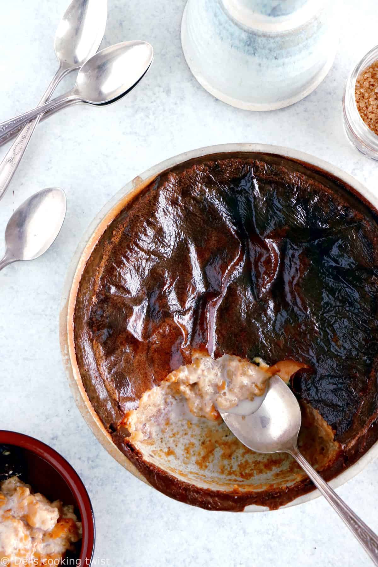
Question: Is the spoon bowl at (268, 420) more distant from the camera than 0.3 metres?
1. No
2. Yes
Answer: 2.

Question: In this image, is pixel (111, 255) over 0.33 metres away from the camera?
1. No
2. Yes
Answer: 2.

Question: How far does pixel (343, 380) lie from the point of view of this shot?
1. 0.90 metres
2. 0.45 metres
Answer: 2.

